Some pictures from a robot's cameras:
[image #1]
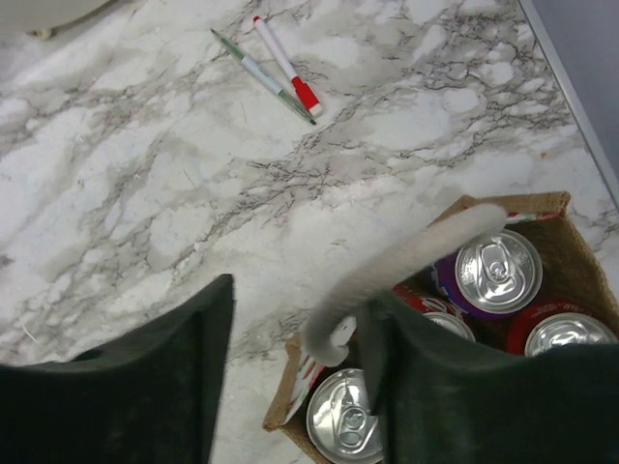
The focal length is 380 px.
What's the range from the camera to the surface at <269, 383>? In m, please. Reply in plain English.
Relative to the camera, the surface at <269, 383> sits at a depth of 0.365 metres.
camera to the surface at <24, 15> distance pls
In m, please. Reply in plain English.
The depth of the surface at <24, 15> is 0.333 metres.
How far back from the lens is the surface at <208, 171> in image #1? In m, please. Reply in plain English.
Looking through the camera, the surface at <208, 171> in image #1 is about 0.369 metres away.
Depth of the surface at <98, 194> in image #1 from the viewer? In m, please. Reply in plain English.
The depth at the surface at <98, 194> in image #1 is 0.374 metres.
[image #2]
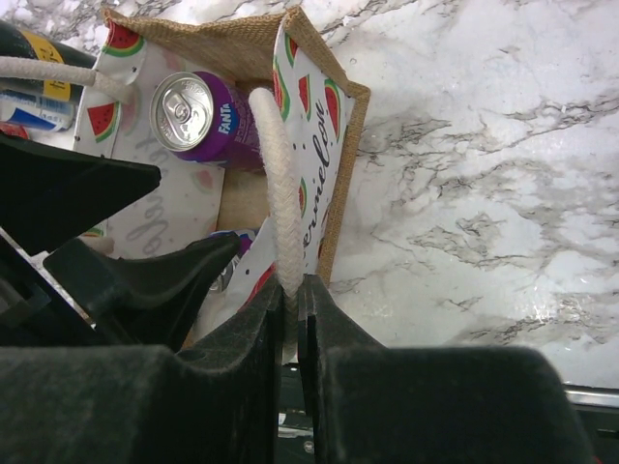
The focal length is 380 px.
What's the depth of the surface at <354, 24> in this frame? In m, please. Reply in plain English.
The surface at <354, 24> has a depth from the camera of 0.331 metres.
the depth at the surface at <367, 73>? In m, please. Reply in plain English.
In camera coordinates, the surface at <367, 73> has a depth of 0.329 metres.
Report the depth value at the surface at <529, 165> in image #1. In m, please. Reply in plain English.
Relative to the camera, the surface at <529, 165> in image #1 sits at a depth of 0.354 metres.
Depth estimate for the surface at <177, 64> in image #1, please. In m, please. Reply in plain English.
The estimated depth of the surface at <177, 64> in image #1 from the camera is 0.371 metres.
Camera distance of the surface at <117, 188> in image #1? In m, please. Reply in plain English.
The distance from the camera to the surface at <117, 188> in image #1 is 0.373 metres.
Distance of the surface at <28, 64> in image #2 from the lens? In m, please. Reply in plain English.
The image puts the surface at <28, 64> in image #2 at a depth of 0.212 metres.
